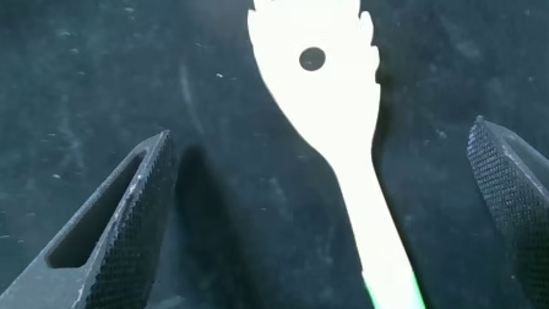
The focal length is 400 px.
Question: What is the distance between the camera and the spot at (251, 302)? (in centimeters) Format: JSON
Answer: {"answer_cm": 12.7}

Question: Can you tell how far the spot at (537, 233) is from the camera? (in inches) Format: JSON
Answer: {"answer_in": 3.4}

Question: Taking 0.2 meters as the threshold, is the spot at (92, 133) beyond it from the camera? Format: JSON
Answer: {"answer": false}

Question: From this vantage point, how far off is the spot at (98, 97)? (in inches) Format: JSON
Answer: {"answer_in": 5.4}

